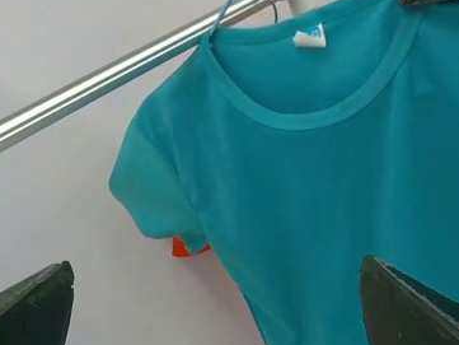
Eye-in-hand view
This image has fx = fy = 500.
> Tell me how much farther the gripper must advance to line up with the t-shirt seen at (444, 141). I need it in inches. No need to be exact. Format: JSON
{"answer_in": 7}
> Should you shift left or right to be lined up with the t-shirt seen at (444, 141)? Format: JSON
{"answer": "right"}
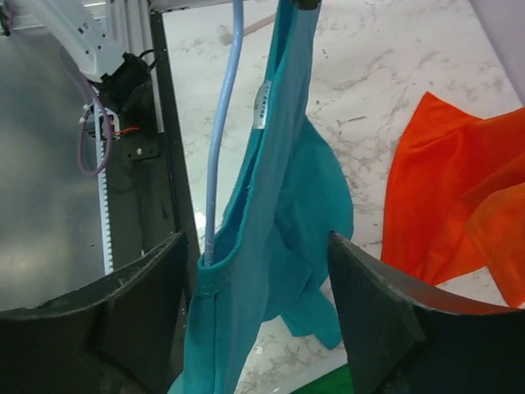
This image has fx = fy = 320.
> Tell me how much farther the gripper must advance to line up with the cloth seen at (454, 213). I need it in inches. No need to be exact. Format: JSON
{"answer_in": 8}
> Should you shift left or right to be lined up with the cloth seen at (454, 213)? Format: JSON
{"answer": "right"}
